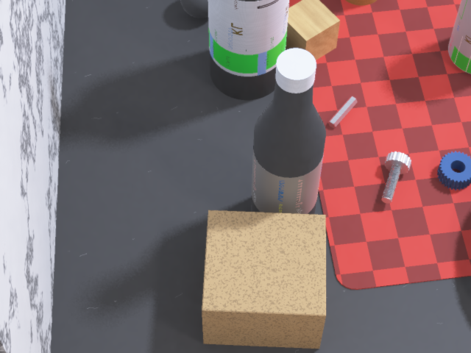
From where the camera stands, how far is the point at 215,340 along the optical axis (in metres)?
0.91

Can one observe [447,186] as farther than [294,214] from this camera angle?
Yes

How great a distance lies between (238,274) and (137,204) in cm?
16.2

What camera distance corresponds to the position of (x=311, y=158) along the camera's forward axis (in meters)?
0.85

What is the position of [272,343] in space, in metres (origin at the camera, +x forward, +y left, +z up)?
(0.907, -0.032, -0.146)

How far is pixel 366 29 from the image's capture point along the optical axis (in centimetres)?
109.9

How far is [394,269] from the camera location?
0.95 m

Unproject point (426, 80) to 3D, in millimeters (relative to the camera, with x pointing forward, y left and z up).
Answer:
(1064, -195, 98)

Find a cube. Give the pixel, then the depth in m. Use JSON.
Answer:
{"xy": [312, 28], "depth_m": 1.043}

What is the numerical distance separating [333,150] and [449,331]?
0.21 m

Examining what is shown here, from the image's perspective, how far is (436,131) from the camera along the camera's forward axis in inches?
40.62

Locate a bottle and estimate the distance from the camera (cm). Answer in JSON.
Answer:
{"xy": [288, 141], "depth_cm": 83.6}

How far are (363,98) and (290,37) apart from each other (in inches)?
3.84

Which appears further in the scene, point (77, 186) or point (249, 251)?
point (77, 186)

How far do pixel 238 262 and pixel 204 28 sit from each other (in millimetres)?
322

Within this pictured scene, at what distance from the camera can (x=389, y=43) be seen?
1.09 metres

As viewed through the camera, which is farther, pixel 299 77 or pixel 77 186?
pixel 77 186

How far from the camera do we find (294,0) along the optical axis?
111.9 centimetres

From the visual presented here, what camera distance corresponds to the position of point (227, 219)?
0.90m
